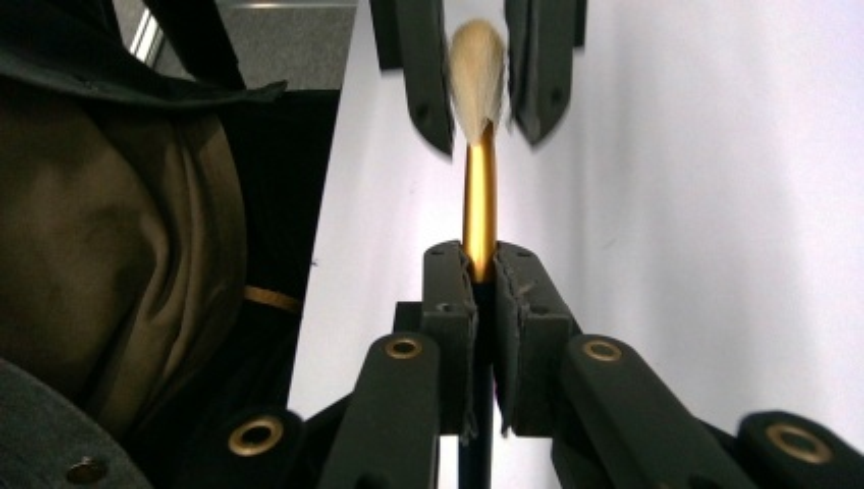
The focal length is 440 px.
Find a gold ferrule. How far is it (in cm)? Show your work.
Position in the image: (477, 219)
Edges: (479, 141), (479, 282)
Size in pixels = 282 - 141 = 141 px
Actual size ≈ 3.0 cm
Depth = focal length * actual size / size in pixels = 440 * 3.0 / 141 = 9.4 cm
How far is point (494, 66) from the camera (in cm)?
8.9
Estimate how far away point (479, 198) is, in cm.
9.7
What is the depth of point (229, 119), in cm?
37.3
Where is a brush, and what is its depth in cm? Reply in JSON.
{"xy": [477, 45], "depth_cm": 8.8}
